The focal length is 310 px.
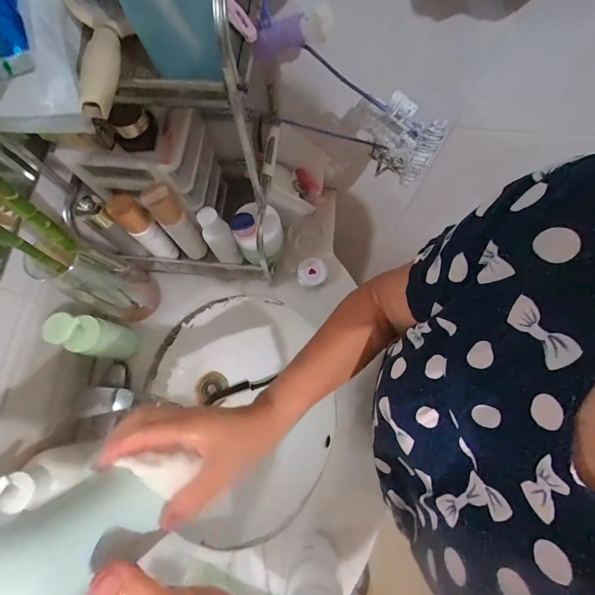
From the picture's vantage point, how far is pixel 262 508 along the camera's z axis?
53.3 centimetres

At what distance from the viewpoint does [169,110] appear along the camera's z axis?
14.13 inches

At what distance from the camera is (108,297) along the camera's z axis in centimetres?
48.9

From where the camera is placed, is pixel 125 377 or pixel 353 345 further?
pixel 125 377

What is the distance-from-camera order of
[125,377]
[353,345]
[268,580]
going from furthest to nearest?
[125,377], [268,580], [353,345]

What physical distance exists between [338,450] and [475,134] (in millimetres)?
546

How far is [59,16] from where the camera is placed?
27.8 cm

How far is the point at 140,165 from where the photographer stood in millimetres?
406

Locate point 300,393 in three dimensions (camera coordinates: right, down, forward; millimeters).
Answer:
(3, 102, 329)

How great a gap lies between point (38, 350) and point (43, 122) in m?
0.323

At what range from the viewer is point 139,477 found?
230 mm

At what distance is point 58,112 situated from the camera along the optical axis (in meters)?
0.285

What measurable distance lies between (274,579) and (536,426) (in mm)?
473

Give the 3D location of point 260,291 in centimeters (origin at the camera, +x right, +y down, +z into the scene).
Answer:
(-7.2, -1.2, 59.9)

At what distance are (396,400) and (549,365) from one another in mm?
134

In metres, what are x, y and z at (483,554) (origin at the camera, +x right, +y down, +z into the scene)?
(0.140, 0.193, 0.233)

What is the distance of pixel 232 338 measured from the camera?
28.13 inches

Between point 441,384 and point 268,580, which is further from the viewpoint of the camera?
point 268,580

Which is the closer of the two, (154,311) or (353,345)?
(353,345)

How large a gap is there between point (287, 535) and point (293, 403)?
1.079 ft

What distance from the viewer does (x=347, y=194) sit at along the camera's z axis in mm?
642

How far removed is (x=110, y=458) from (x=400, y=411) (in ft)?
0.824

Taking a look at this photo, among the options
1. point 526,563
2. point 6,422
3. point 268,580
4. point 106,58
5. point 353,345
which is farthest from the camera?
point 268,580
